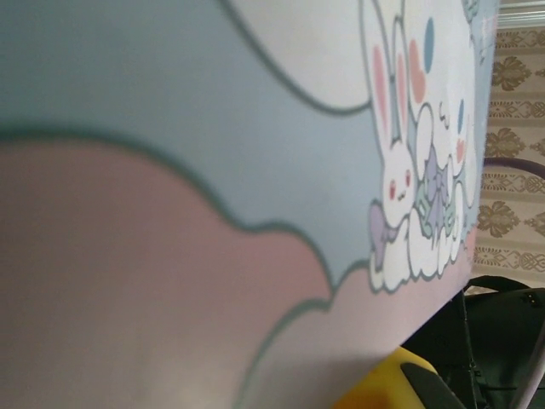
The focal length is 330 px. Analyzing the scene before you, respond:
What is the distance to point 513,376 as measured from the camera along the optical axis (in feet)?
0.616

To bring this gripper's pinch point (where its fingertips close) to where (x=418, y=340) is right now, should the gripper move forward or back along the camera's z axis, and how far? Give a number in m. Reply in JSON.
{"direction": "forward", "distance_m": 0.063}

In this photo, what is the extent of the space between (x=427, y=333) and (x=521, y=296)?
0.270 ft

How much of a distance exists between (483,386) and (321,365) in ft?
0.645

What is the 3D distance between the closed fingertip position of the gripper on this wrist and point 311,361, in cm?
4.3

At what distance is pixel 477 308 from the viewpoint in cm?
20.0

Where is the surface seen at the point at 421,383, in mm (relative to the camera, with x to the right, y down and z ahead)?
(25, 31, 57)

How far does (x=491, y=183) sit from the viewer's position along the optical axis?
623mm

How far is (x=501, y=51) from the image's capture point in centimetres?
64.2

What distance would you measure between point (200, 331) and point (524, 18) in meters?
0.845

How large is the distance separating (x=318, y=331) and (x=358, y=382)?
1.4cm

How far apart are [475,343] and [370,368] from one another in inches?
6.72

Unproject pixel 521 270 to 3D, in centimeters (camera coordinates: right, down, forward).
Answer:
(44.5, 11.8, 59.3)

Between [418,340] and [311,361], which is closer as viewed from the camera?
[311,361]

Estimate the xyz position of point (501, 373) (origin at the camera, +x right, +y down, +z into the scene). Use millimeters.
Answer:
(130, 97, 189)

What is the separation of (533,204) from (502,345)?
53.9 centimetres

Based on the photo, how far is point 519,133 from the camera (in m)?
0.618

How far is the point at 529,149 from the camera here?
2.002ft

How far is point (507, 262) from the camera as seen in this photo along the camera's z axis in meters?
0.601

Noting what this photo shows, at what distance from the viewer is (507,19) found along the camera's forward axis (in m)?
0.634

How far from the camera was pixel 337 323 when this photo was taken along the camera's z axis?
0.057 meters
